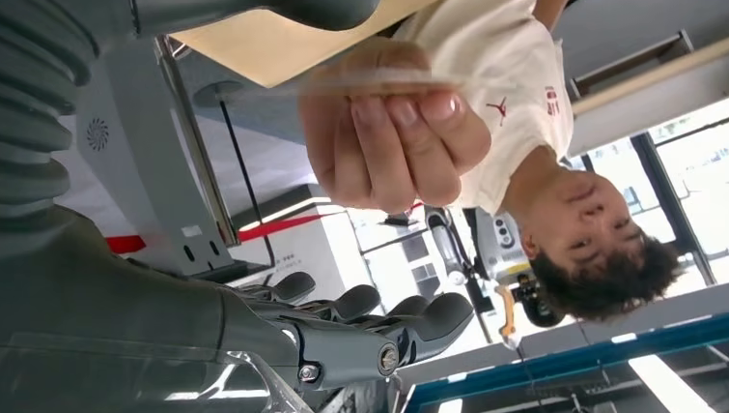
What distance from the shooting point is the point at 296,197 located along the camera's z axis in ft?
18.55

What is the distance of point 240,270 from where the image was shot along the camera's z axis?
4.065 feet

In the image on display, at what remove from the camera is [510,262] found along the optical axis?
1.90 metres

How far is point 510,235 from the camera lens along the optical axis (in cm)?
193.0

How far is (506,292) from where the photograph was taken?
194.4 cm

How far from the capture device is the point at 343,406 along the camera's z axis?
117.70 inches
